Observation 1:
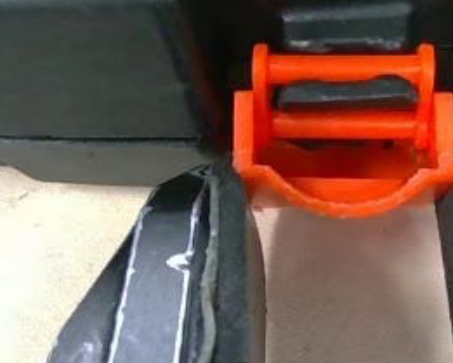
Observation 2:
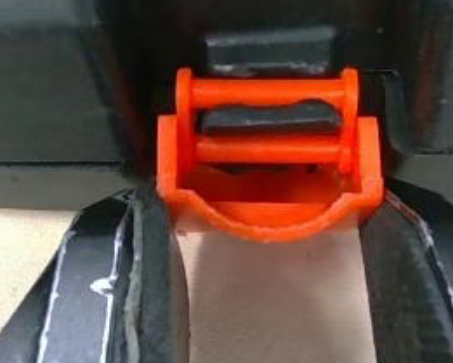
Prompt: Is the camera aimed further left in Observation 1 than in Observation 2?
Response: Yes

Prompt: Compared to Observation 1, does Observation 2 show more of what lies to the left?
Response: No

